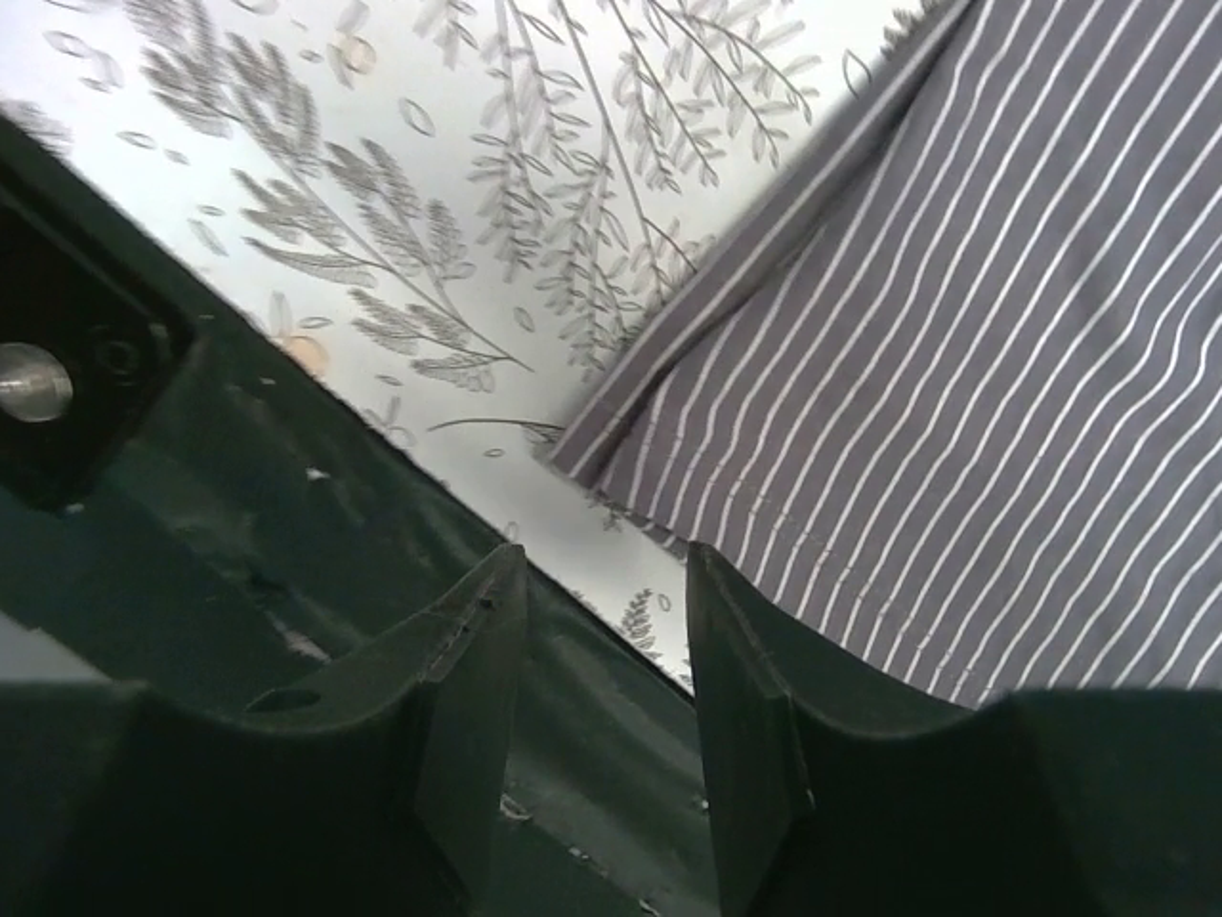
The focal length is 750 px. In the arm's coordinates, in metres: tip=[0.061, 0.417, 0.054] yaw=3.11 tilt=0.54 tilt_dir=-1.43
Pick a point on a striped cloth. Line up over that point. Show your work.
Striped cloth: pixel (930, 392)
Spot straight below the gripper: (621, 496)
Error right in the picture ≈ 0.069 m
Error up in the picture ≈ 0.028 m
Picture right, in the arm's axes = (cos(yaw), sin(yaw)) = (cos(3.11), sin(3.11)) = (-1.000, 0.032)
Picture up, in the arm's axes = (-sin(yaw), cos(yaw)) = (-0.032, -1.000)
Move = error right × picture right + error up × picture up = 0.069 × (-1.000, 0.032) + 0.028 × (-0.032, -1.000) = (-0.070, -0.026) m
Target = tip + move = (0.061, 0.417) + (-0.070, -0.026) = (-0.009, 0.391) m
Distance to move = √((-0.070)² + (-0.026)²) = 0.075 m
Lined up already (within 0.02 m)? 0.075 ≥ 0.02, so no
